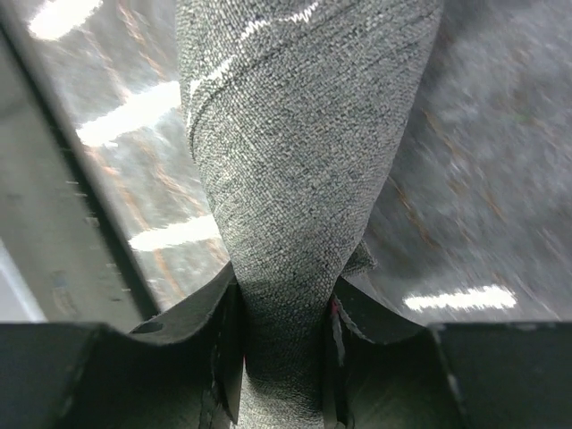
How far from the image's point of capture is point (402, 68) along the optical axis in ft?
0.278

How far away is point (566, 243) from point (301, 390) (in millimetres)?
97

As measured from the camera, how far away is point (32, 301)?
0.896 feet

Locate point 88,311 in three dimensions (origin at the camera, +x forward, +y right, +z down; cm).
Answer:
(24.6, -13.9, 6.8)

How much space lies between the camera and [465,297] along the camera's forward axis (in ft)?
0.433

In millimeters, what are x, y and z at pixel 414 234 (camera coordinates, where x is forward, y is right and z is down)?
(131, 49, 7)

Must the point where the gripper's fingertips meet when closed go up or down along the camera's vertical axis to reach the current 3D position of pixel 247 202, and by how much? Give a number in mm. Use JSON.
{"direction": "up", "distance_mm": 24}

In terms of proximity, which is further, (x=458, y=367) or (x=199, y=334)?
(x=199, y=334)

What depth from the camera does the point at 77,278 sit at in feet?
0.778

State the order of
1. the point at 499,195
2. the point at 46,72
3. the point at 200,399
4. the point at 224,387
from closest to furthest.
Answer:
the point at 200,399 → the point at 224,387 → the point at 499,195 → the point at 46,72

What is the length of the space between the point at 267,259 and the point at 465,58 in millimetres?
85

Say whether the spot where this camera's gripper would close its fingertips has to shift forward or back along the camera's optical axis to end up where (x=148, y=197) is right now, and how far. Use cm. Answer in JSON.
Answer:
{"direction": "forward", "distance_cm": 3.4}

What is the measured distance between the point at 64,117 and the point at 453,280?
0.207 metres

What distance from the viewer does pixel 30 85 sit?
19.1cm

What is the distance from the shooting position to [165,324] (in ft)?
0.250

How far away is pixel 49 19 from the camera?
166mm

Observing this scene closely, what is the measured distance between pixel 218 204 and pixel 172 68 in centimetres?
8.1

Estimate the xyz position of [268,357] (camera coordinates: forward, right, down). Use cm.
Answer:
(10.7, -0.5, 4.4)

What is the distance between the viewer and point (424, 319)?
14.2 centimetres

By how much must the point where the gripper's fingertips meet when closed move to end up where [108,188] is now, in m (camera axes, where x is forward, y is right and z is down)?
(0.045, -0.096, -0.036)

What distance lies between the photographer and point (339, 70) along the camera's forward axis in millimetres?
81

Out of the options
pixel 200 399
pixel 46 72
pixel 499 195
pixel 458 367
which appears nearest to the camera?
pixel 458 367

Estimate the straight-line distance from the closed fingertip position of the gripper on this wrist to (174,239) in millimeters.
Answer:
68

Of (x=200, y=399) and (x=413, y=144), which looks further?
(x=413, y=144)

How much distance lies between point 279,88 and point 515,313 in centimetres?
11.7

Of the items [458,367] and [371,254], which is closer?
[458,367]

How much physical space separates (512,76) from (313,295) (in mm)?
87
